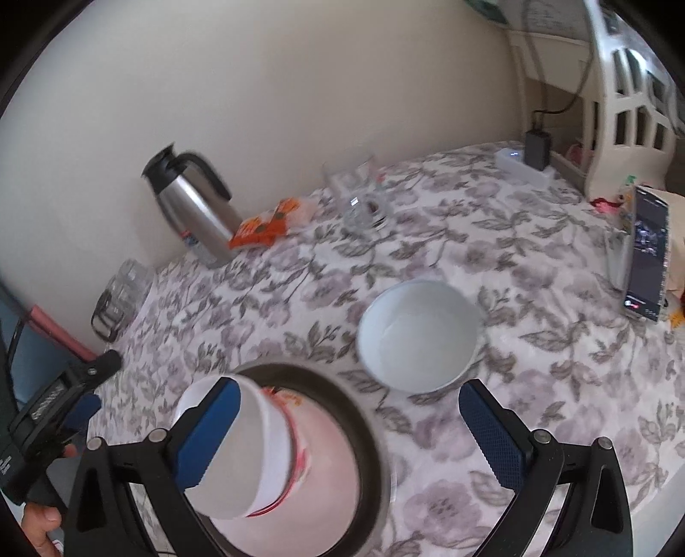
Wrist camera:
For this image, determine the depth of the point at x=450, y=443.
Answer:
21.0 cm.
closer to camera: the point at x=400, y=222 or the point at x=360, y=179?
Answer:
The point at x=360, y=179.
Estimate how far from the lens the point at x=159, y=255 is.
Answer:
64.3 cm.
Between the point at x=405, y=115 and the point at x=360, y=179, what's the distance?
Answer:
27.1 cm.
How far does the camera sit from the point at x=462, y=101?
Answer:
40.6 cm.
